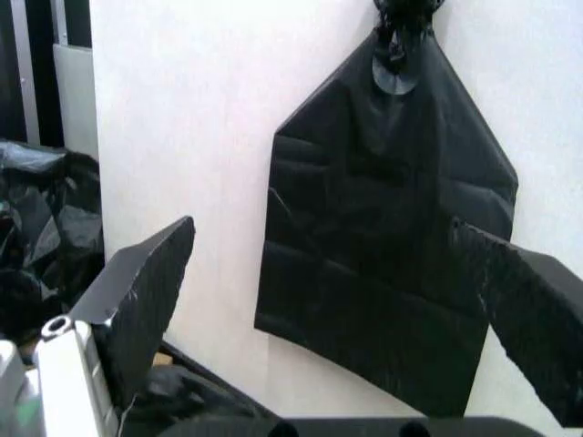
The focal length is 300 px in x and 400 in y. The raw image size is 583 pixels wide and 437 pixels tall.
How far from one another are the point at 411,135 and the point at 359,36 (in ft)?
0.385

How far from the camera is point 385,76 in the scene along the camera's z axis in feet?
1.172

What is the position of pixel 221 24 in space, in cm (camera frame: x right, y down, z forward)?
(-10.4, -23.0, 46.4)

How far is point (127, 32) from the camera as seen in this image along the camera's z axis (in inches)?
21.74

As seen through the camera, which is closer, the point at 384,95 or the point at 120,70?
the point at 384,95

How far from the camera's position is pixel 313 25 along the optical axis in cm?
40.3

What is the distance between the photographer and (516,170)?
1.090 feet

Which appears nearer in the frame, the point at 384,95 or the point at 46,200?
the point at 384,95

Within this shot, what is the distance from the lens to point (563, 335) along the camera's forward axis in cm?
7.4

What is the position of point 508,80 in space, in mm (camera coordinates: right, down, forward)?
(242, -114, 321)

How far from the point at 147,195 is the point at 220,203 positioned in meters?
0.188

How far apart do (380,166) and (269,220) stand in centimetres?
17.5

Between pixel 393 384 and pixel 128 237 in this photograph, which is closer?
pixel 393 384

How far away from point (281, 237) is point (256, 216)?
0.065 meters

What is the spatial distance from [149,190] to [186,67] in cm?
20.6

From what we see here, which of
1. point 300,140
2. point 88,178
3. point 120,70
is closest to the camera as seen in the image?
point 300,140

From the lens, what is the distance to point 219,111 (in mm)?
494

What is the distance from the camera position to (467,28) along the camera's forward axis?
1.084ft

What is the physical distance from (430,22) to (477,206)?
0.166 meters

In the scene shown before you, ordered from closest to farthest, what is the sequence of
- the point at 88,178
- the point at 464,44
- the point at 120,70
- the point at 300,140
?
the point at 464,44, the point at 300,140, the point at 120,70, the point at 88,178

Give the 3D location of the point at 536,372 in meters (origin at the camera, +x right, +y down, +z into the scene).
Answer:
(0.070, 0.032, 0.082)

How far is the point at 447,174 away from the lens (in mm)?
348

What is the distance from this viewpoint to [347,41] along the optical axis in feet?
1.274
